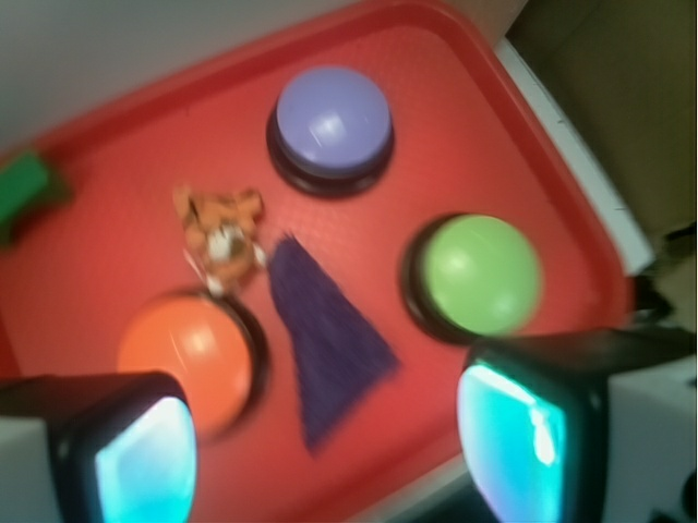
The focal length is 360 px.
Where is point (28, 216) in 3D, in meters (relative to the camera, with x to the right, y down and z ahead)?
(-0.204, -0.034, 0.227)

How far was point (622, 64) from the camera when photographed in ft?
0.77

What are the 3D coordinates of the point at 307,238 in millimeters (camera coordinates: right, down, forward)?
(-16, -19, 239)

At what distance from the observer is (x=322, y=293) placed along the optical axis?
0.22m

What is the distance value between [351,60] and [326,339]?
0.21 metres

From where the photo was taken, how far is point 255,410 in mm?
215

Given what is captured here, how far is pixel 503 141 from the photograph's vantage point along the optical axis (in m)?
0.27

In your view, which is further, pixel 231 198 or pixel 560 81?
pixel 560 81

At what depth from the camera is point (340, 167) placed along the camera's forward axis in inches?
8.53

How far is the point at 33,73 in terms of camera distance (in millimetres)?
204

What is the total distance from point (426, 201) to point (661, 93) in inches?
7.13

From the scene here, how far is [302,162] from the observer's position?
0.22m

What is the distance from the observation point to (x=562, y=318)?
24.4 centimetres

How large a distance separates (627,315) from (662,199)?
0.315ft

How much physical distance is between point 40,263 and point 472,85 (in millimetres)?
336

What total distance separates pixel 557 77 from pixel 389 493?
1.110 ft

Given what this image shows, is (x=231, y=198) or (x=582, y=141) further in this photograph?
(x=582, y=141)

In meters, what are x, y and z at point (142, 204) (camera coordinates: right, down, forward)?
(-0.125, -0.042, 0.234)

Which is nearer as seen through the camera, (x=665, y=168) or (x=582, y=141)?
(x=665, y=168)

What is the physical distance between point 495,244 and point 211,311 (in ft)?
0.56

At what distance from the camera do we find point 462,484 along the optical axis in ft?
0.70
